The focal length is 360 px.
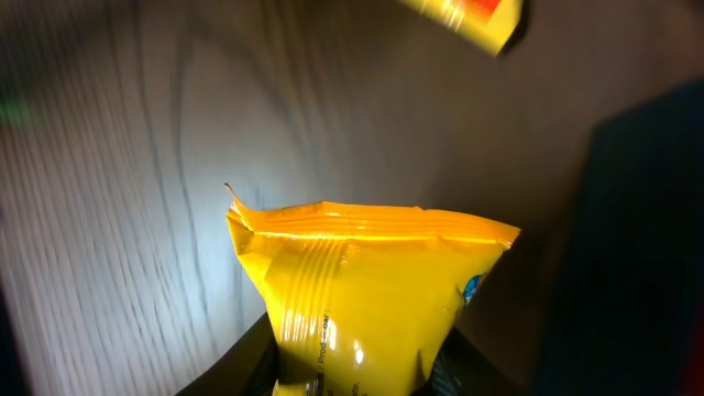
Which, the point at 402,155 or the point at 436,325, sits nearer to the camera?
the point at 436,325

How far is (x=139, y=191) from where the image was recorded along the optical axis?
7.87 inches

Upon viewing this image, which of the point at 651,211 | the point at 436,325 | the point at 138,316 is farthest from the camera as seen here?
the point at 138,316

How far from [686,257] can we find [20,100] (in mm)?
369

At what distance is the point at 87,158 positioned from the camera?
0.20 m

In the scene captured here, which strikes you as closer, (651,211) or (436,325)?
(436,325)

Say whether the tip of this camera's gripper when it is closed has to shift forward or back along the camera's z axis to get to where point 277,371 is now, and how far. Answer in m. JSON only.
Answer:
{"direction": "back", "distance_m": 0.019}

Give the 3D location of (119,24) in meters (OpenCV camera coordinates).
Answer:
(-0.134, -0.101, 0.207)

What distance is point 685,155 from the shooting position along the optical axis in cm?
16.8

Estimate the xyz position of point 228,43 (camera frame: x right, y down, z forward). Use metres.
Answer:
(-0.067, -0.086, 0.198)

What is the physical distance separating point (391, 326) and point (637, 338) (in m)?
0.17

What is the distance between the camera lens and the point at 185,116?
0.653 ft

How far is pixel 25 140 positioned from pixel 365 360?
9.87 inches

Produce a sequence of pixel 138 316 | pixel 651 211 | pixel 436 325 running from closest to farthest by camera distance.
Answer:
pixel 436 325, pixel 651 211, pixel 138 316

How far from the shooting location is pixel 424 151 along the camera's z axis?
0.18m

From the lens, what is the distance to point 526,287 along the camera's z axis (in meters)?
0.17

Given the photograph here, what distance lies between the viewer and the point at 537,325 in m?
0.17

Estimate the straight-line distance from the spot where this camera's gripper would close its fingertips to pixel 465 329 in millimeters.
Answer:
104

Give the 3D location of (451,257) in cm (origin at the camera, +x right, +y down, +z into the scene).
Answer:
(2.2, 1.3, 7.5)

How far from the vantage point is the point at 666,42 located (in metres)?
0.17

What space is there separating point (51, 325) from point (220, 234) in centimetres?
11.4

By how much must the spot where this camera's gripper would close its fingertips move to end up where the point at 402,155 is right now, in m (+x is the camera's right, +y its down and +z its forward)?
(0.028, -0.056, 0.089)

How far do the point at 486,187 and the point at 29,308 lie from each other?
0.26 metres

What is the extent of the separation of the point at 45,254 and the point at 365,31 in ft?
0.73

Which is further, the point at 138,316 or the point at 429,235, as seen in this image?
the point at 138,316

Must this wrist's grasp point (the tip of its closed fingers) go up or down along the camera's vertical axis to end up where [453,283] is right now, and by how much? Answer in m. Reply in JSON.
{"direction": "up", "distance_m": 0.017}

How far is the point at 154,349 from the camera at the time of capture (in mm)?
194
